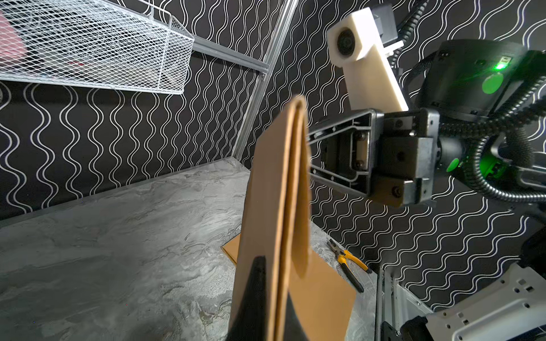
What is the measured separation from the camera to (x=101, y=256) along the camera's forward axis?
1.240ft

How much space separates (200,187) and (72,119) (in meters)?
0.350

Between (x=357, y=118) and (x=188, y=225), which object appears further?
(x=188, y=225)

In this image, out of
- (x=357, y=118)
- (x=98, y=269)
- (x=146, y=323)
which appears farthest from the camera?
(x=98, y=269)

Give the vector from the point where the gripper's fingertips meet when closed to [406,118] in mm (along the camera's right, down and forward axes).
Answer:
(105, -81, 50)

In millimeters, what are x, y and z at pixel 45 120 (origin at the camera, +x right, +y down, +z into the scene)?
(-424, -73, 362)

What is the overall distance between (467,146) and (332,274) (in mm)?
515

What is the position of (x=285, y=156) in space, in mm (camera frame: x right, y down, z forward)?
(7, -2, 84)

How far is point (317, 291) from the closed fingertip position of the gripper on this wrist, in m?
0.508

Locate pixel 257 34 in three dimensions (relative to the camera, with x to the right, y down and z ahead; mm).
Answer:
(-40, -424, 682)

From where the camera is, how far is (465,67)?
0.555 ft

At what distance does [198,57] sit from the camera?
0.552 metres

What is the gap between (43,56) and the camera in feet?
0.748

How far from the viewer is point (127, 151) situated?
1.697 ft

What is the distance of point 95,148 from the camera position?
45.3 cm

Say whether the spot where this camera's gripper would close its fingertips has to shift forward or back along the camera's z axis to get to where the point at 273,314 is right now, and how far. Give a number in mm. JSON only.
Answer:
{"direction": "back", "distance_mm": 34}

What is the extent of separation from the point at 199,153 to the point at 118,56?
481 mm

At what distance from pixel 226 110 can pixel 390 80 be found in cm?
66.9

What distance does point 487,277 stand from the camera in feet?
1.744

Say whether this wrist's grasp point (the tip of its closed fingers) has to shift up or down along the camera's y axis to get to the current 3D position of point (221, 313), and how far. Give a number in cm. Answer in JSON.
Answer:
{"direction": "down", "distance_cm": 23.6}

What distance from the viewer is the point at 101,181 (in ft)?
1.631

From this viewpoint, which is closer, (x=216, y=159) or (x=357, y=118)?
(x=357, y=118)

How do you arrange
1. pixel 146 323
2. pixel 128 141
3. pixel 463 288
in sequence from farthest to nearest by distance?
pixel 463 288 > pixel 128 141 > pixel 146 323

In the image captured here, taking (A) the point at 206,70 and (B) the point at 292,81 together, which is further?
(B) the point at 292,81

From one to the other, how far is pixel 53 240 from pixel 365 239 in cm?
84.7

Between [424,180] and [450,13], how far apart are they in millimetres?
605

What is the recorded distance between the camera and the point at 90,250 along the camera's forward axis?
37.7 centimetres
